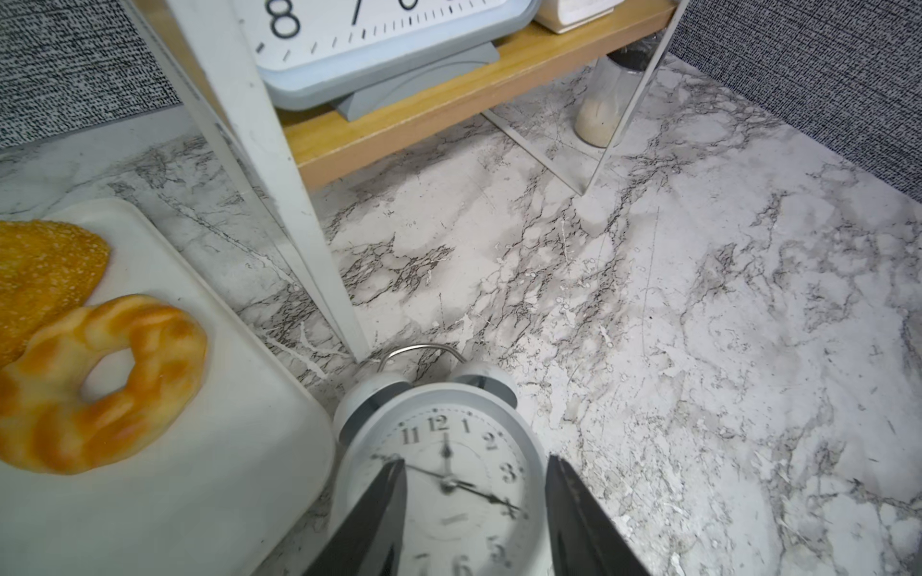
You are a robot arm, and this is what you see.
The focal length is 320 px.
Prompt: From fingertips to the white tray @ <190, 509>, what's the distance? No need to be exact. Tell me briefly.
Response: The fingertips are 0.19 meters from the white tray @ <190, 509>.

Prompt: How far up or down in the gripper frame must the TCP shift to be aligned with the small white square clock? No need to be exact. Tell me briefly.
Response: I'd say 0.11 meters up.

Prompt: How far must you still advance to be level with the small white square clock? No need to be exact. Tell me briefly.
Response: Roughly 0.08 meters.

